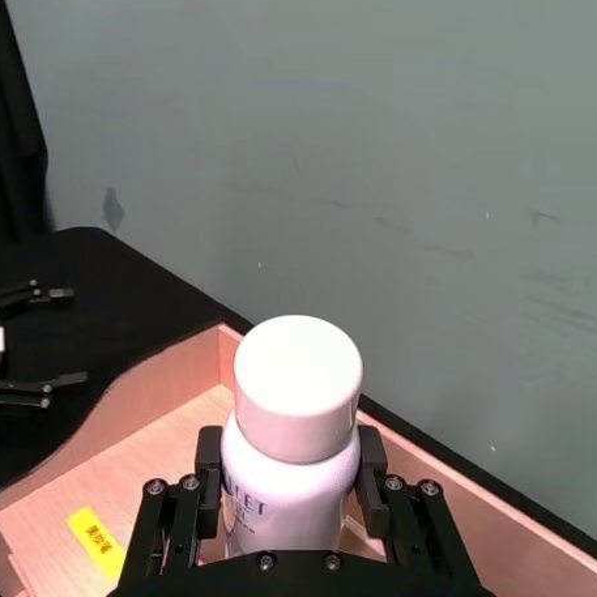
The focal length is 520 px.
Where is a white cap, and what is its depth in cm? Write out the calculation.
Location: (298, 369)
Endpoints: (298, 316), (298, 463)
Size in the image = 463 - 316 = 147 px
Actual size: about 3.8 cm
Depth = focal length * actual size / size in the image = 520 * 3.8 / 147 = 13.4 cm
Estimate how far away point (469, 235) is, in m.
0.383
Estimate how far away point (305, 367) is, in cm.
13.0
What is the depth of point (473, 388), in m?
0.425
